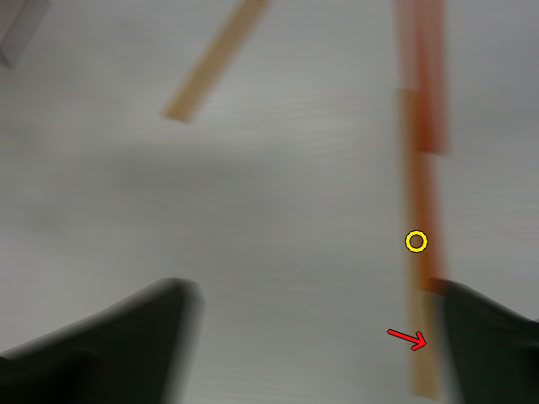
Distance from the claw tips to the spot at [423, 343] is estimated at 14.6 cm.
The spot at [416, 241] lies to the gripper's right.
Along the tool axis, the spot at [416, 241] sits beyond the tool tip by 8.9 cm.
